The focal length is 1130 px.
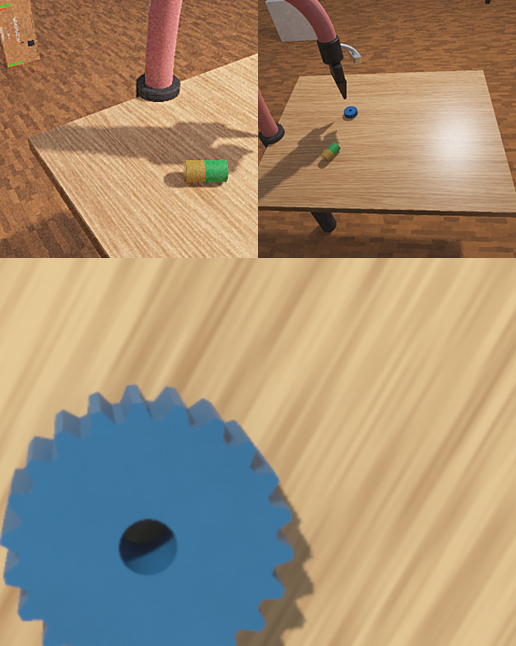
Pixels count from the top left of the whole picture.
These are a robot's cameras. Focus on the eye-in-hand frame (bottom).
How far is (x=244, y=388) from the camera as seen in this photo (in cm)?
21.4

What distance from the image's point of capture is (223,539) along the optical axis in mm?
200

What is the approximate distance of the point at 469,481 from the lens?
0.225 metres

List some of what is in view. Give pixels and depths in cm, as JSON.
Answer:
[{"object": "gear", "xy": [162, 576], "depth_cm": 20.0}]

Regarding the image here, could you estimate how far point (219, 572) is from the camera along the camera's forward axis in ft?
0.661

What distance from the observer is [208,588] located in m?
0.202
